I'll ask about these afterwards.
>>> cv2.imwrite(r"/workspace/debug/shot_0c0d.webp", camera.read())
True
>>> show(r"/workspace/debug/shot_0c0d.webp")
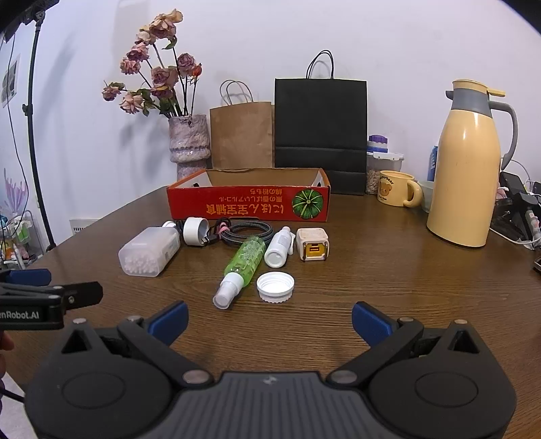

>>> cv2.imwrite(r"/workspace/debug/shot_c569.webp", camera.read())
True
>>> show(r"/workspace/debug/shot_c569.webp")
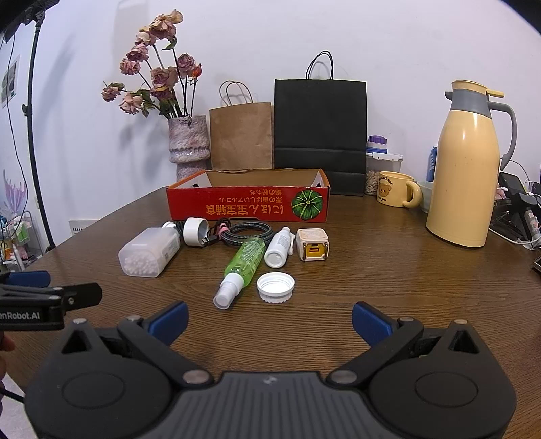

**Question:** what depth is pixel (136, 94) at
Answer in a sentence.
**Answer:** From the lens, pixel (136, 94) is about 58.2 cm away.

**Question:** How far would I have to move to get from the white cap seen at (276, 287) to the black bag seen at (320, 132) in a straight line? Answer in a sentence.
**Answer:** The distance separating the white cap seen at (276, 287) and the black bag seen at (320, 132) is roughly 51.9 cm.

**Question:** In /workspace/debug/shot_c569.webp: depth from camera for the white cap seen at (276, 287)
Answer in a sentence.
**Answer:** The white cap seen at (276, 287) lies at roughly 27.1 cm from the camera.

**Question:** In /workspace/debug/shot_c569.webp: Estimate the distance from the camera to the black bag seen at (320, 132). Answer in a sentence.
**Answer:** The black bag seen at (320, 132) has a depth from the camera of 63.1 cm.

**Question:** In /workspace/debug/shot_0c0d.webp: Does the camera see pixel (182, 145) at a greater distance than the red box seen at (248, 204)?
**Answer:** yes

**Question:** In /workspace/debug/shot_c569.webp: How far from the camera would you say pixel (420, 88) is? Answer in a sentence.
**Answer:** The camera depth at pixel (420, 88) is 59.3 cm.

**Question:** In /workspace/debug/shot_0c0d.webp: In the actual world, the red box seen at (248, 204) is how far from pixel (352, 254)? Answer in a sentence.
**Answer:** Between the red box seen at (248, 204) and pixel (352, 254), the distance is 22.5 cm.

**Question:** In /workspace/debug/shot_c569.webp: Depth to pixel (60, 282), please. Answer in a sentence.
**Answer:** The camera is separated from pixel (60, 282) by 29.5 cm.

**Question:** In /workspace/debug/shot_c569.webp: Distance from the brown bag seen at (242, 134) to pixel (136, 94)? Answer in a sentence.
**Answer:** distance from pixel (136, 94) to the brown bag seen at (242, 134) is roughly 36.6 cm

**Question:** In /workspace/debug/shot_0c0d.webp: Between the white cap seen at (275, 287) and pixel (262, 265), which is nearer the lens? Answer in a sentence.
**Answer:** Comparing pixel (262, 265) with the white cap seen at (275, 287), the nearer to the camera is the white cap seen at (275, 287).

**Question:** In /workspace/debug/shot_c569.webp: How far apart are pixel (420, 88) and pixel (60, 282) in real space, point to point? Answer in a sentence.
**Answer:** A straight line from pixel (420, 88) to pixel (60, 282) would be 104.6 cm long.

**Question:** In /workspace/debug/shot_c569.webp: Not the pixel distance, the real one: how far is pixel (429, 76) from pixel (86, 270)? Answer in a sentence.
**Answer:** Pixel (429, 76) and pixel (86, 270) sit about 104.2 cm from each other.

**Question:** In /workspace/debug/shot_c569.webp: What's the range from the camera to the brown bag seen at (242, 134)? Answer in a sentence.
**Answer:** From where the picture was taken, the brown bag seen at (242, 134) is about 71.7 cm away.

